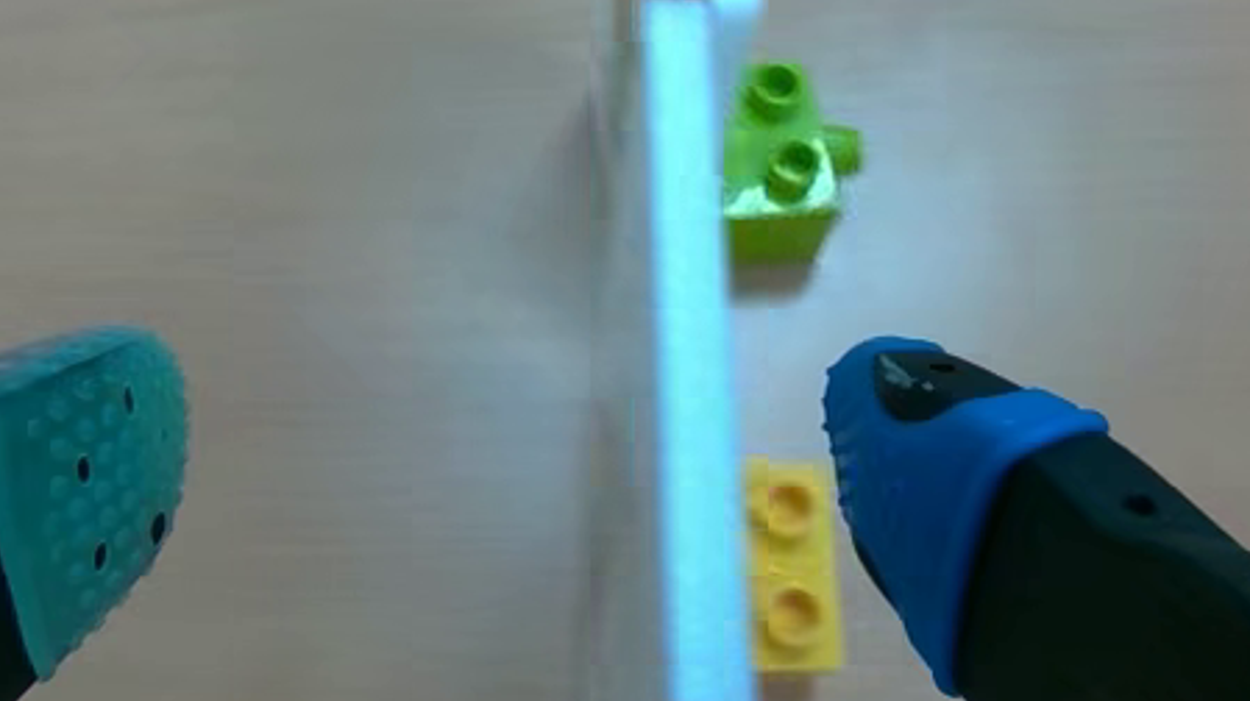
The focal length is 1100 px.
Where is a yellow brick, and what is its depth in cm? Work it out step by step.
Location: (792, 571)
Edge pixels: (786, 460), (800, 674)
Span in the image = sqrt((800 - 786)**2 + (674 - 460)**2) = 214 px
True span ~ 3.6 cm
Depth = focal length * true span / span in the image = 1100 * 3.6 / 214 = 18.5 cm
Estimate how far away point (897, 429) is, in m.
0.108
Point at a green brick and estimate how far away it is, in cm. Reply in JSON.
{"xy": [783, 173], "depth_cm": 20.2}
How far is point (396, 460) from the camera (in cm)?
20.1
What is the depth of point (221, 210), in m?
0.217
